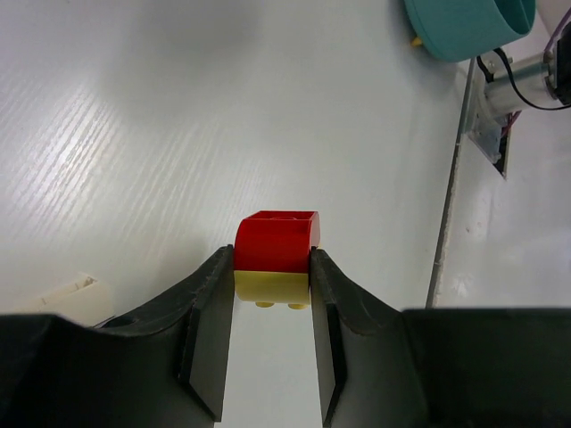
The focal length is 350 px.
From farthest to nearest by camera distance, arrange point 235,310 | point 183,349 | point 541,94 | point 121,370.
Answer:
1. point 541,94
2. point 235,310
3. point 183,349
4. point 121,370

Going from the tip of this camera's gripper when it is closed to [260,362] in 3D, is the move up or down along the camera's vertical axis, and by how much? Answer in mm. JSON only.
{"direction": "down", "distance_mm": 90}

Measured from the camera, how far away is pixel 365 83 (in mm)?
351

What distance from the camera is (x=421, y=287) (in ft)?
1.250

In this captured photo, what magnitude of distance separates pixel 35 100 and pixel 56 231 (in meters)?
0.071

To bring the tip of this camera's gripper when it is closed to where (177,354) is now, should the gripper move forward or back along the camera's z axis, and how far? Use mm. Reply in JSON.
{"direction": "back", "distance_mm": 80}

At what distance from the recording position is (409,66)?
404 mm

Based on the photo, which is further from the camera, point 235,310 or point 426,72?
point 426,72

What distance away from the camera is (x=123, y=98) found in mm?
212

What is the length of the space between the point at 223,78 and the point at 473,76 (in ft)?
1.332

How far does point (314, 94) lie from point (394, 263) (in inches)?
7.24

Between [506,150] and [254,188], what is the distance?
0.460 m

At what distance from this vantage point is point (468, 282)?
43.5 centimetres

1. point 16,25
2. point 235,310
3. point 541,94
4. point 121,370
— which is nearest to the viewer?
point 121,370

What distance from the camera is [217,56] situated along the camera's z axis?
25.3 cm

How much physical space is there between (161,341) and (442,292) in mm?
397

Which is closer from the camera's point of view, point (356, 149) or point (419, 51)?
point (356, 149)

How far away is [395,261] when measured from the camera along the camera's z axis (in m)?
0.358

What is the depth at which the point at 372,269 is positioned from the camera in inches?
13.21

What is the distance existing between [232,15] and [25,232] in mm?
204

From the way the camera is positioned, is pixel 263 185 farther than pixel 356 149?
No

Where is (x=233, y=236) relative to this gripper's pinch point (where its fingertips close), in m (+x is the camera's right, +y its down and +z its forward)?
(-0.033, -0.003, 0.100)

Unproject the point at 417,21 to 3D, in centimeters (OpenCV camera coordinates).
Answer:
(14.3, -21.5, 38.6)

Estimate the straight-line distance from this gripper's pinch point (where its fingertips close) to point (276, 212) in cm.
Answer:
3.1

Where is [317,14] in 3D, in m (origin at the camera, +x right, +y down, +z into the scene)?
(0.026, -0.183, 0.318)

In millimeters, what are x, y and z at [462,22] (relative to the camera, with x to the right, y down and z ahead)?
(181, -199, 360)

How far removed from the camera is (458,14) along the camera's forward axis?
1.166ft
